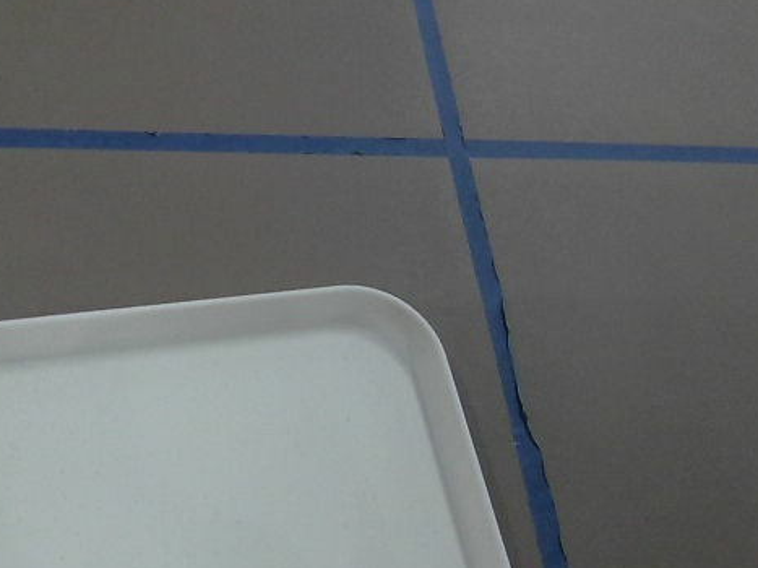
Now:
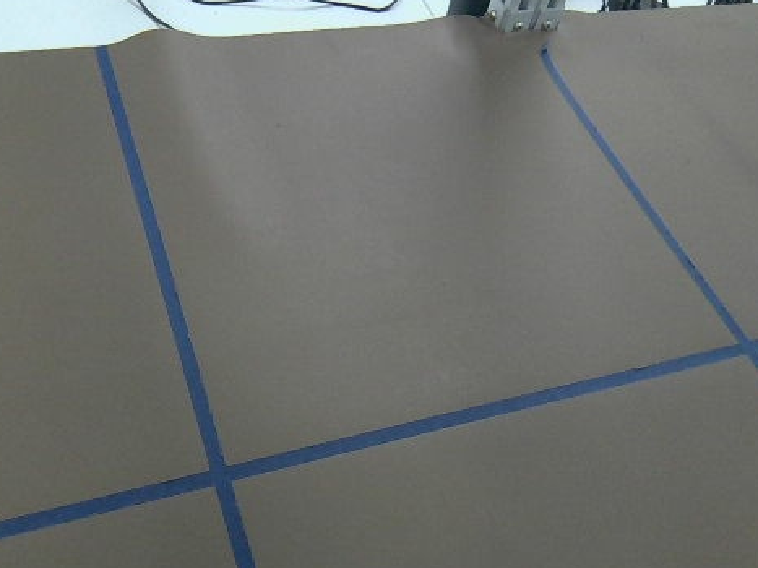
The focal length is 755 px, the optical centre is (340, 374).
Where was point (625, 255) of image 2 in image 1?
out of view
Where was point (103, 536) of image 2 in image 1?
[311, 176]
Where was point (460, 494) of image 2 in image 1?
[745, 238]
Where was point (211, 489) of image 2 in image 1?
[445, 159]
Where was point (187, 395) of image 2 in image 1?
[422, 52]
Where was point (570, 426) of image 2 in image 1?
out of view
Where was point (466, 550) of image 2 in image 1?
[749, 301]
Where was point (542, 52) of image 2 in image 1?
out of view
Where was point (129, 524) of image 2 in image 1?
[342, 172]
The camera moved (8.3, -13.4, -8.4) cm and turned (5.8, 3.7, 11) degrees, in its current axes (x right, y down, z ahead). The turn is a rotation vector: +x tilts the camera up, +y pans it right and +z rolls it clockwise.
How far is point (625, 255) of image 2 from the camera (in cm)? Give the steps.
Match in image 1: out of view, so can't triangulate
Depth ~ 59.1 cm
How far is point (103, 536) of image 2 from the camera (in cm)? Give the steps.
Match in image 1: (311, 176)
Lens distortion: small
Without the rotation = (311, 176) rotated by (-5.8, -3.7, -11) degrees = (234, 268)
Disparity in y = 268 - 536 = -268 px
Pixels from centre = 268 - 374 = -106 px
Depth = (focal length * move down - pixels from centre * move ahead) / disparity = (755 * (-13.4) - (-106) * (-8.4)) / (-268) = (-10117 - 890.4) / (-268) = -11007.4 / (-268) = 41.1 cm
